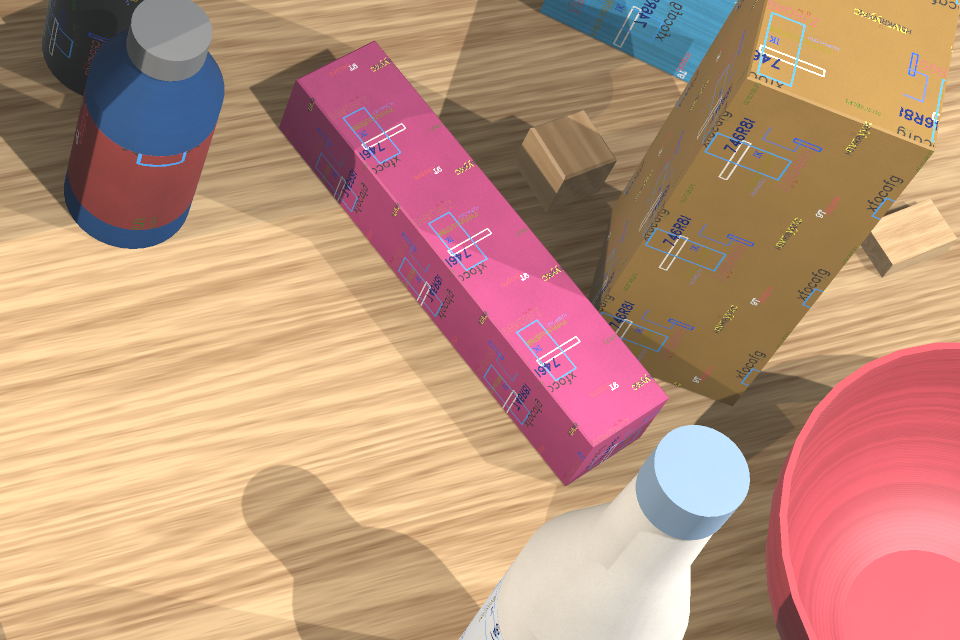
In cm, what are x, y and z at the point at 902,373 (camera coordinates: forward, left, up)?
(93.0, -16.9, -2.1)

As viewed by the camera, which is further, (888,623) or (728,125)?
(888,623)

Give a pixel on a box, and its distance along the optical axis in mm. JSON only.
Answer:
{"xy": [769, 180], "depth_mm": 850}

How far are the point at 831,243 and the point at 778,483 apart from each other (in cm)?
9.4

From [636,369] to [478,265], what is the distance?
7.6 centimetres

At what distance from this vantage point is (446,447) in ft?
3.062

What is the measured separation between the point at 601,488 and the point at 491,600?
6.48 inches

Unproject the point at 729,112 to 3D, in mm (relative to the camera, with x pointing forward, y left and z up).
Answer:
(824, -89, 74)

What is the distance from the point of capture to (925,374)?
93.8 centimetres

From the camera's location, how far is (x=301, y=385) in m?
0.929

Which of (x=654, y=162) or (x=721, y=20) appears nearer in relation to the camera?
(x=654, y=162)

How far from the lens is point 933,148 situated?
32.05 inches

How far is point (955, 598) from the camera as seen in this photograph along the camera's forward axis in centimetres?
95.9

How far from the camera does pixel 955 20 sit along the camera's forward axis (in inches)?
33.34

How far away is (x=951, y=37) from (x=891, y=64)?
3.0cm

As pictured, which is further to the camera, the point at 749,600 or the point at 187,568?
the point at 749,600

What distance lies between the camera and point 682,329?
942 millimetres

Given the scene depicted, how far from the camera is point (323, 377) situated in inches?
36.76
